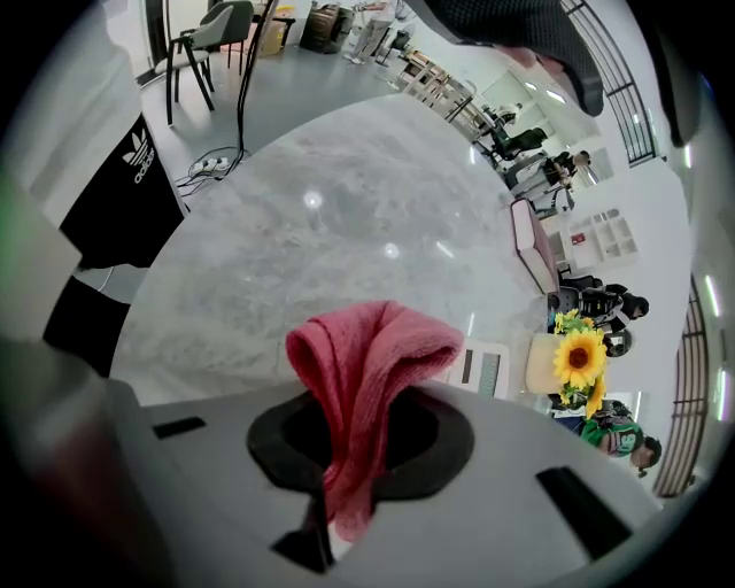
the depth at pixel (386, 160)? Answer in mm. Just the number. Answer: 176
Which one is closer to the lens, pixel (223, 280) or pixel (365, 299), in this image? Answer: pixel (223, 280)
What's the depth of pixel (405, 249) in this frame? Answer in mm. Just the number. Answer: 162
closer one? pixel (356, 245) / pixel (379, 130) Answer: pixel (356, 245)
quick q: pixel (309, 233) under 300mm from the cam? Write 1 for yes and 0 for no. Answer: 1
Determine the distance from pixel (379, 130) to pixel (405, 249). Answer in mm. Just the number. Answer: 177
